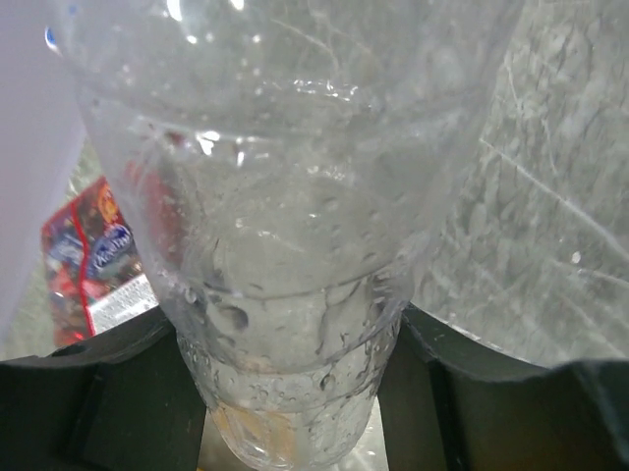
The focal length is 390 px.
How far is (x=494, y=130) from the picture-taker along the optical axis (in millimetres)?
311

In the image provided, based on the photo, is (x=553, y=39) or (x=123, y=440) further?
(x=553, y=39)

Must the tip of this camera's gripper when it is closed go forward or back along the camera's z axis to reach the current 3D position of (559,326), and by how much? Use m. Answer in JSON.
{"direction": "forward", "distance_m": 0.126}

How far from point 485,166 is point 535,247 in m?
0.07

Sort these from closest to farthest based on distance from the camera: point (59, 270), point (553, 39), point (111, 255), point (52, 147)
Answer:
point (553, 39), point (111, 255), point (59, 270), point (52, 147)

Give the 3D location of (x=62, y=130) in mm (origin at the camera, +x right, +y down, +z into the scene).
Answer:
(-336, -143, 509)

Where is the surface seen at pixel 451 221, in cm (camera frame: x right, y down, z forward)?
(11.4, -1.4, 31.5)

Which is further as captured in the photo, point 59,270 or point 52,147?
point 52,147

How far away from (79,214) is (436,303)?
1.261 feet

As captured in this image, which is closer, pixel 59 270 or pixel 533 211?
pixel 533 211

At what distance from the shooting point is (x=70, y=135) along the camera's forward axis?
51.8cm

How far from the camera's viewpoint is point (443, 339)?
0.281 ft

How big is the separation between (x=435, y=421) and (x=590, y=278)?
274 millimetres

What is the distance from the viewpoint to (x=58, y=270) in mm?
431

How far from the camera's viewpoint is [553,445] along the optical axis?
0.04 meters

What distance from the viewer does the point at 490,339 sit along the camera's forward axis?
292mm

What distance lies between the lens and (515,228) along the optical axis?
0.970 feet

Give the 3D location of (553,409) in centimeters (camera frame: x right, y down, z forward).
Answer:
(2.4, 1.7, 3.8)

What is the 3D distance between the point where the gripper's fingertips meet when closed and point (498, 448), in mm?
105

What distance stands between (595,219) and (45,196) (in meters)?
0.62

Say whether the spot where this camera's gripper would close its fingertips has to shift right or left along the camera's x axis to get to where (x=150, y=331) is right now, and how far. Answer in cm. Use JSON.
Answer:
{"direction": "left", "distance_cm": 3.2}

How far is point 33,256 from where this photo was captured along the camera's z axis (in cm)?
53.2

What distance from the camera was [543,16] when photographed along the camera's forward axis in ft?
1.01

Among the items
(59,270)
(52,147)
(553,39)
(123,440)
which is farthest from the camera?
(52,147)

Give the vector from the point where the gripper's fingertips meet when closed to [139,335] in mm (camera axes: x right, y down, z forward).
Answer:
(-34, 4, -63)

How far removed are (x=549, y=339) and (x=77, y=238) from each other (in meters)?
0.46
